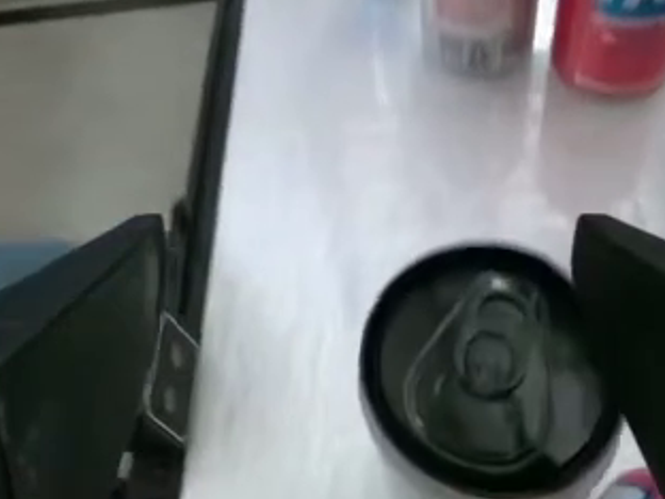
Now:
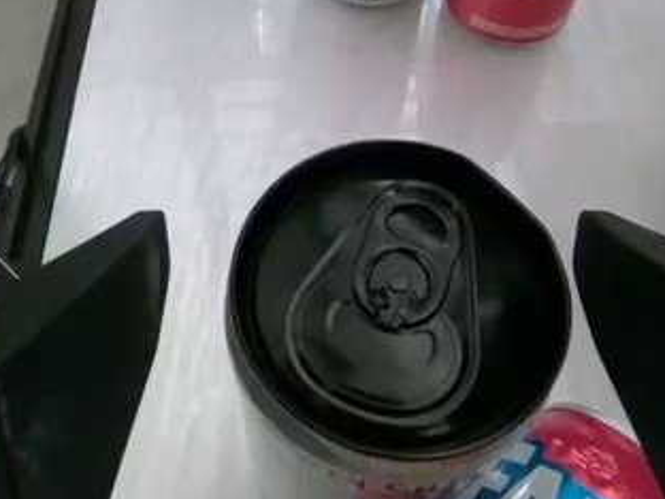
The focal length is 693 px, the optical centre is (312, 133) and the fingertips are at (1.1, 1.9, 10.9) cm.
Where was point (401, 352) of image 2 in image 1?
[492, 415]
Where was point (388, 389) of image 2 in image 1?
[484, 444]
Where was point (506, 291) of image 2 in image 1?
[572, 364]
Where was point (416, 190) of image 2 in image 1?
[503, 283]
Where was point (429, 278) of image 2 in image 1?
[513, 355]
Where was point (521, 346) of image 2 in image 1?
[583, 409]
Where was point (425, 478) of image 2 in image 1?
out of view
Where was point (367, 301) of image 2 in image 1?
[465, 374]
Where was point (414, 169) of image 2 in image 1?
[501, 265]
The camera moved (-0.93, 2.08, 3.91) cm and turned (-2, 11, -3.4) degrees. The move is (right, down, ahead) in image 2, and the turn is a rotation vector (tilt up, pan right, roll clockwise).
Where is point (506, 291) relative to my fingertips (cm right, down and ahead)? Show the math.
Match in image 1: (572, 364)
Lens distortion: small
Corrected for the turn = (572, 364) rotated by (2, -11, 3.4) degrees = (415, 337)
Shift in x = 415 − 506 = -91 px
Pixels from centre = 415 − 312 = 103 px
Depth = (focal length × move right − pixels from centre × move ahead) ÷ shift = (693 × (-0.93) − 103 × 3.91) ÷ (-91) = (-644.49 − 402.73) ÷ (-91) = -1047.22 ÷ (-91) = 11.5 cm
Right of the camera = (x − centre x) × depth ÷ focal length = (506 − 312) × 11.5 ÷ 693 = 3.2 cm
Down from the camera = (y − centre y) × depth ÷ focal length = (291 − 133) × 11.5 ÷ 693 = 2.6 cm
From the fingertips = (right, down, depth) − fingertips = (3.2, 2.6, 11.5) − (1.1, 1.9, 10.9) = (2.1, 0.7, 0.6) cm
Between the fingers? maybe
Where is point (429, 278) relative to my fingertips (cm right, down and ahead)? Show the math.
Match in image 1: (513, 355)
Lens distortion: small
Corrected for the turn = (513, 355) rotated by (2, -11, 3.4) degrees = (361, 329)
Shift in x = 361 − 429 = -68 px
Pixels from centre = 361 − 312 = 49 px
Depth = (focal length × move right − pixels from centre × move ahead) ÷ shift = (693 × (-0.93) − 49 × 3.91) ÷ (-68) = (-644.49 − 191.59) ÷ (-68) = -836.08 ÷ (-68) = 12.3 cm
Right of the camera = (x − centre x) × depth ÷ focal length = (429 − 312) × 12.3 ÷ 693 = 2.1 cm
Down from the camera = (y − centre y) × depth ÷ focal length = (278 − 133) × 12.3 ÷ 693 = 2.6 cm
From the fingertips = (right, down, depth) − fingertips = (2.1, 2.6, 12.3) − (1.1, 1.9, 10.9) = (1.0, 0.7, 1.4) cm
Between the fingers? maybe
